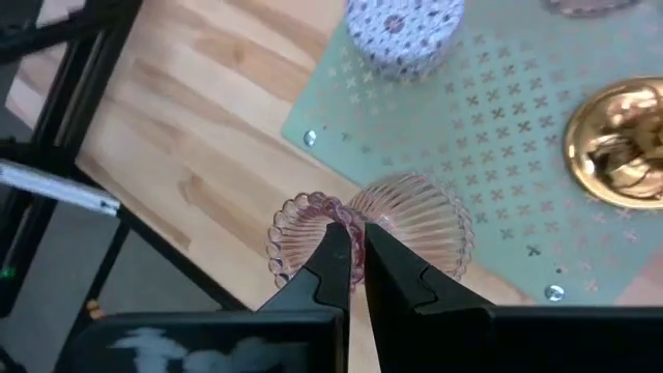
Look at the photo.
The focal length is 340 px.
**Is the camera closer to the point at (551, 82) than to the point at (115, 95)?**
Yep.

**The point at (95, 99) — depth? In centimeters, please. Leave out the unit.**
47.7

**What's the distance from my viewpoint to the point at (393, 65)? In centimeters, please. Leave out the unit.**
17.8

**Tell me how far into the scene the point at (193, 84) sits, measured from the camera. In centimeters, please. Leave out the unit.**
42.9

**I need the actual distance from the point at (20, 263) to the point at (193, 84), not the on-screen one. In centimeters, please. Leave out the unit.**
40.2

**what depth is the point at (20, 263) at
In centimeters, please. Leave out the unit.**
51.7

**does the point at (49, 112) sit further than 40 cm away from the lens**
Yep.

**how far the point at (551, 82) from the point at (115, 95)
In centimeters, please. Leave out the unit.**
51.7

